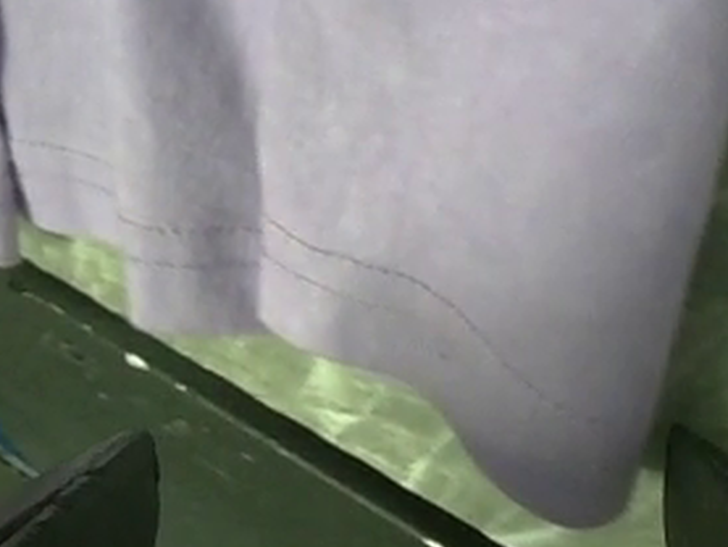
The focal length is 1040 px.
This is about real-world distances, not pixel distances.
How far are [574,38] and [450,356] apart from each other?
0.053m

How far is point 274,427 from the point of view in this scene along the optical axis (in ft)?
0.685

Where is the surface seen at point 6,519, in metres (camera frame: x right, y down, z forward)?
(-0.037, 0.026, 0.109)

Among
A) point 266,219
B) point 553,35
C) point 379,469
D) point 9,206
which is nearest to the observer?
point 553,35

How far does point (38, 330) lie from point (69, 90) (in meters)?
0.072

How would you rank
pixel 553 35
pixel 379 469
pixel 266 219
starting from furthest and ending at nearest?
pixel 379 469 > pixel 266 219 > pixel 553 35

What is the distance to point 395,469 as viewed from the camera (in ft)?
0.621

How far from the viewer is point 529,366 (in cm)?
14.1

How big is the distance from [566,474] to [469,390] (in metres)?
0.019

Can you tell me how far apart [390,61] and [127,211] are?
6.1cm

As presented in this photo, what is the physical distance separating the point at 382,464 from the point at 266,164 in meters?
0.062

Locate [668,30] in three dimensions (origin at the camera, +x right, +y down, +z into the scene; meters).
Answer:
(0.032, -0.025, 0.107)

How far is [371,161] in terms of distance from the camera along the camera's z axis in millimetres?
146

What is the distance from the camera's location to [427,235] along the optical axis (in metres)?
0.144

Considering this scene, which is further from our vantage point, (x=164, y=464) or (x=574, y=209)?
(x=164, y=464)

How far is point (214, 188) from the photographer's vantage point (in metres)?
0.171

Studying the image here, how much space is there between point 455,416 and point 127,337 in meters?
0.098

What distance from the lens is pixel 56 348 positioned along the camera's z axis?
24.7 cm

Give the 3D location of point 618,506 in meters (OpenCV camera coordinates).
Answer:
(0.037, 0.034, 0.146)

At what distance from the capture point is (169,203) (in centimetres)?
17.2

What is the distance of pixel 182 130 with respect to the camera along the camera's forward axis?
168mm

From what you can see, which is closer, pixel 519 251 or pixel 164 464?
pixel 519 251

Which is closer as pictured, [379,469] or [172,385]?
[379,469]
